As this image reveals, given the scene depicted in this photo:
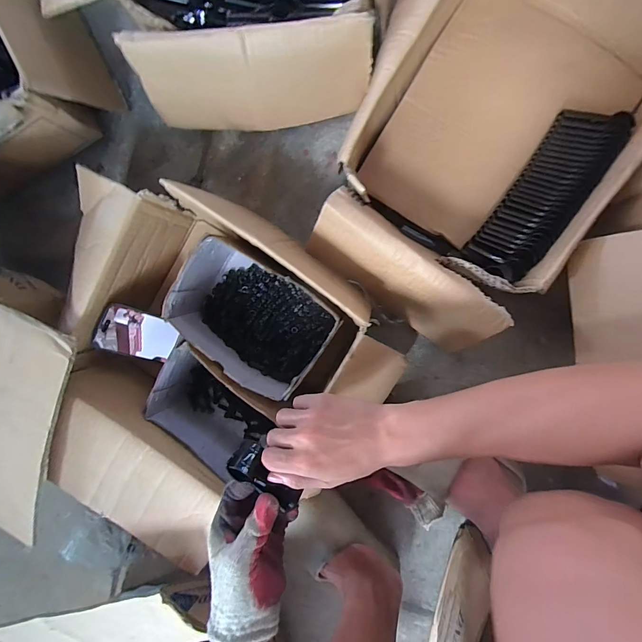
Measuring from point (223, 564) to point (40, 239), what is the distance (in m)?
0.548

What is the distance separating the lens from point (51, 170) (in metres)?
0.574

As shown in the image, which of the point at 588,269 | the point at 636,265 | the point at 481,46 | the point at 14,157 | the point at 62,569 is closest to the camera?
the point at 636,265

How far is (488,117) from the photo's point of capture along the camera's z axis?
1.522ft

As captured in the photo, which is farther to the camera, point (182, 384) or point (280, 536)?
point (182, 384)

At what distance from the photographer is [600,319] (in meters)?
0.391

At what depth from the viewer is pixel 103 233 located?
443 mm

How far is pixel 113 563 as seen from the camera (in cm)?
53.5

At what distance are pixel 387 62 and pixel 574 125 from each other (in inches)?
9.80

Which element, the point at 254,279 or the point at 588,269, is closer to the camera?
the point at 588,269

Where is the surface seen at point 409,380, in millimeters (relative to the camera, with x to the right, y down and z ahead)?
(144, 96, 562)

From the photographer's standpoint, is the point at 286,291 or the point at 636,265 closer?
the point at 636,265

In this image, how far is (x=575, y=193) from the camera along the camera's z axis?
1.440 ft

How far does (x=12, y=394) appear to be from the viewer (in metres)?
0.481

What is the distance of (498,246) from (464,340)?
12.9cm

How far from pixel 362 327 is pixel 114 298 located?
347 mm

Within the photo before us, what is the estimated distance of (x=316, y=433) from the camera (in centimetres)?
33.9

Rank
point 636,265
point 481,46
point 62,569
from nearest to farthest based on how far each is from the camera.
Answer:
point 636,265 → point 481,46 → point 62,569

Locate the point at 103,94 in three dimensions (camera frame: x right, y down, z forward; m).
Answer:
(-0.318, -0.330, 0.515)

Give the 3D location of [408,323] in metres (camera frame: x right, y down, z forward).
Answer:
(0.132, 0.003, 0.522)

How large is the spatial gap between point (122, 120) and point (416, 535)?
32.04 inches

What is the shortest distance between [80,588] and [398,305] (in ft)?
2.751

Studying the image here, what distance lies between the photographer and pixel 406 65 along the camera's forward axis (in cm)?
45.1
